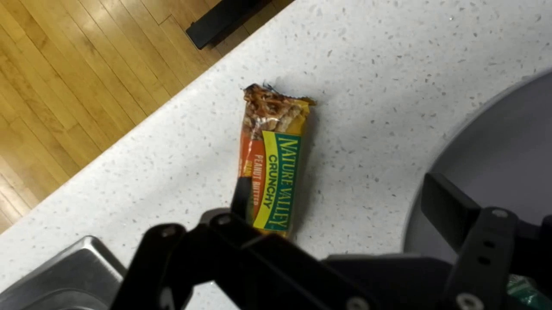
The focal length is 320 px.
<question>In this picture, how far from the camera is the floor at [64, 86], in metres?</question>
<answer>It's 1.054 metres away.</answer>
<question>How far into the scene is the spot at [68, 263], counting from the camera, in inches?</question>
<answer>10.1 inches from the camera.</answer>
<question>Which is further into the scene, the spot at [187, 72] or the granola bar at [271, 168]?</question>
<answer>The more distant is the spot at [187, 72].</answer>
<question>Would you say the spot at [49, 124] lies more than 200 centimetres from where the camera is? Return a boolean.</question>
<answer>false</answer>
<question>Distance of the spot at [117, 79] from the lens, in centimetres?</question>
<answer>Depth: 103.3 centimetres.</answer>
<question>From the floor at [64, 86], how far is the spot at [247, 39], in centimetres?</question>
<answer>Straight line: 109.8 centimetres.</answer>
